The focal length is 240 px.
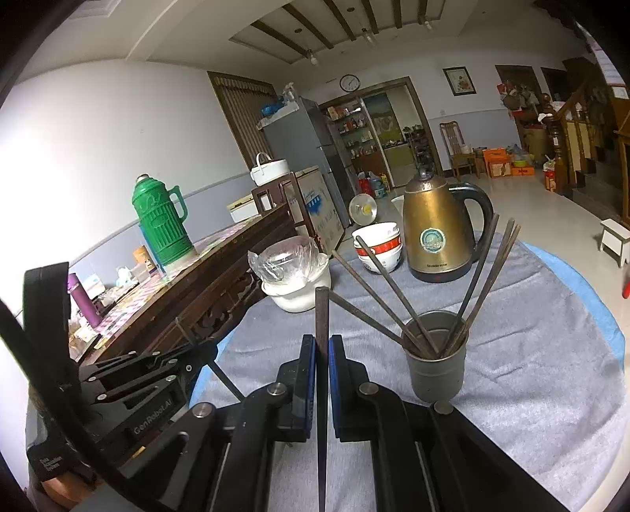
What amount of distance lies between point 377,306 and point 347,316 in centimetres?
6.7

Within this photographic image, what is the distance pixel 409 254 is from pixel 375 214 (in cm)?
228.5

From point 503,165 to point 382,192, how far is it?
2267 mm

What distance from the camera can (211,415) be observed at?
0.06 meters

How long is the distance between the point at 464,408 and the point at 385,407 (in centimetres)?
26.3

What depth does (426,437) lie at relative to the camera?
0.200ft

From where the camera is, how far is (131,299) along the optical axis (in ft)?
2.09

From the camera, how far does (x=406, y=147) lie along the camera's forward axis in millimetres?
4155

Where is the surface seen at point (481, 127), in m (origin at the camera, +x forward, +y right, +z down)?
(3.009, 2.936, -2.714)

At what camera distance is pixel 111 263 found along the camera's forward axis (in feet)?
3.50

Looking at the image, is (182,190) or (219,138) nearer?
(182,190)

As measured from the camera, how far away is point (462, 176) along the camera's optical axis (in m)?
3.48

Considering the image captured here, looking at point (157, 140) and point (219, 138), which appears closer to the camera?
point (157, 140)

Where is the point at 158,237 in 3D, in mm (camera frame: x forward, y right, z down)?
(618, -491, -124)

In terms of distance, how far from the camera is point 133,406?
0.09 metres

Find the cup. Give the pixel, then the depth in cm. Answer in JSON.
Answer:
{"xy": [435, 364], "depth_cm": 22.3}

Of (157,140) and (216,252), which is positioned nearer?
(216,252)

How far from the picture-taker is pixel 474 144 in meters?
3.24
